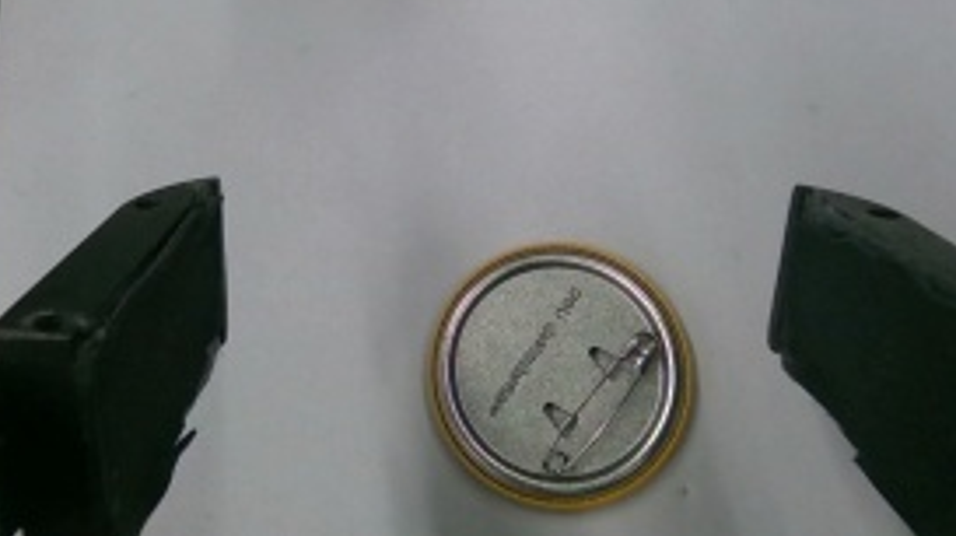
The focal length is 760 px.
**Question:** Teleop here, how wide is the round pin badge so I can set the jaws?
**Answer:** 0.044 m

